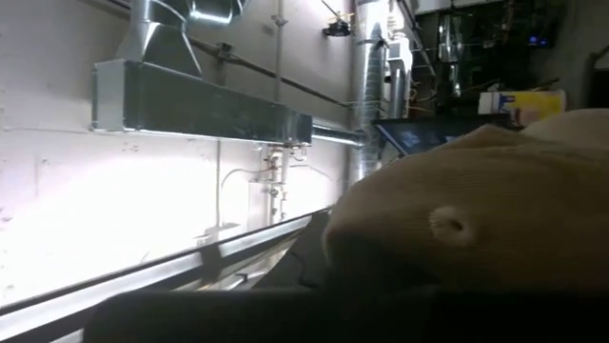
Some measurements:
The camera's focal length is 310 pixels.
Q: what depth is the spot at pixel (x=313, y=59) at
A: 3.99 m
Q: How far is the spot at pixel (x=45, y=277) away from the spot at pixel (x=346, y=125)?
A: 4.14 m
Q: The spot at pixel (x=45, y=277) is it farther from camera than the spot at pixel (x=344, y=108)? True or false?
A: false
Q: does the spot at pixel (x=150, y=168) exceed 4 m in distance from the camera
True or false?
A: false
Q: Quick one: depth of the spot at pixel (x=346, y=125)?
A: 4.94 m
